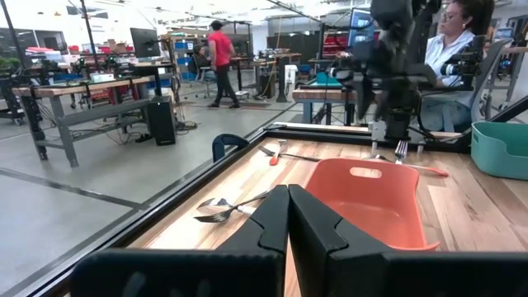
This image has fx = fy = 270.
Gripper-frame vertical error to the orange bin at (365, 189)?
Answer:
down by 0.149 m
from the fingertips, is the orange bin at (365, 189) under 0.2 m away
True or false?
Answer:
false
